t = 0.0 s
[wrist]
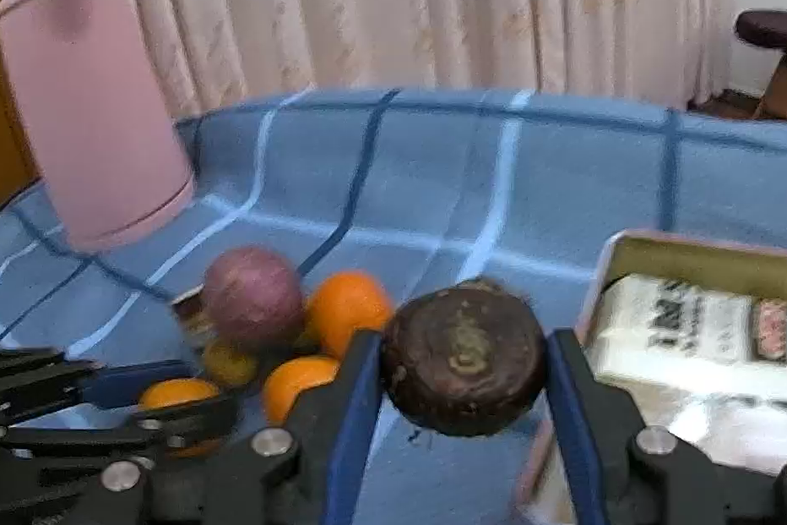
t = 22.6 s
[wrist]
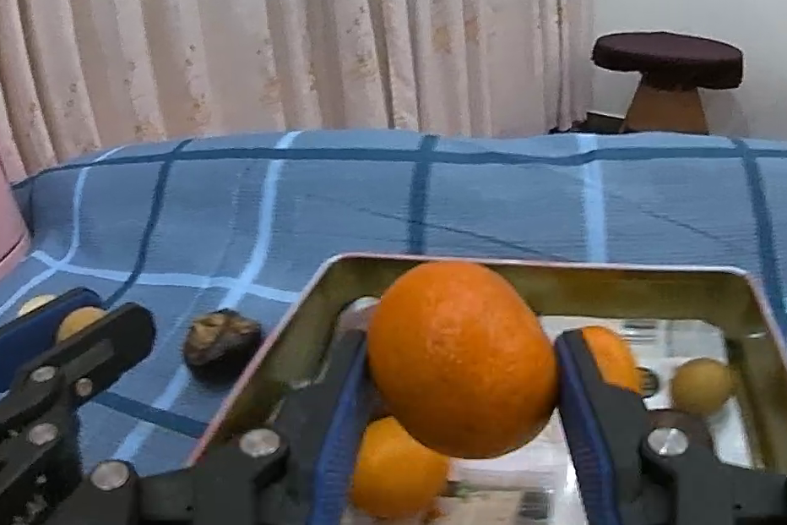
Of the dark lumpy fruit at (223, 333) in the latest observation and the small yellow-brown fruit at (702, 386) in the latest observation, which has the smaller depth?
the small yellow-brown fruit
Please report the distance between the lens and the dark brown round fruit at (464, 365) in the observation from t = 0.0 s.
~10.6cm
